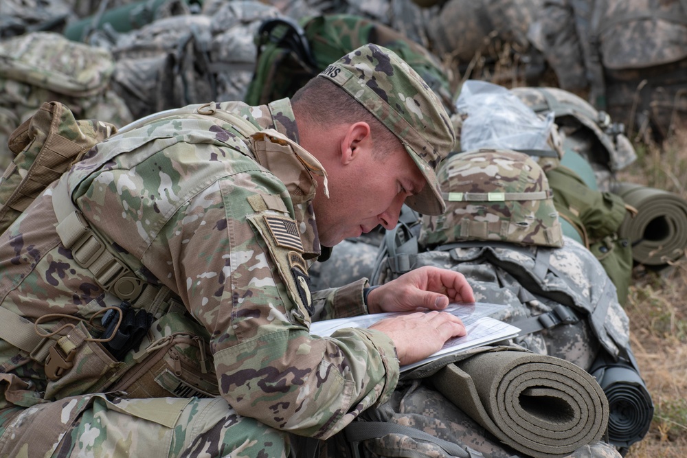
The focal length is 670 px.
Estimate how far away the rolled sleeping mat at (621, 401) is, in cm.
269.3
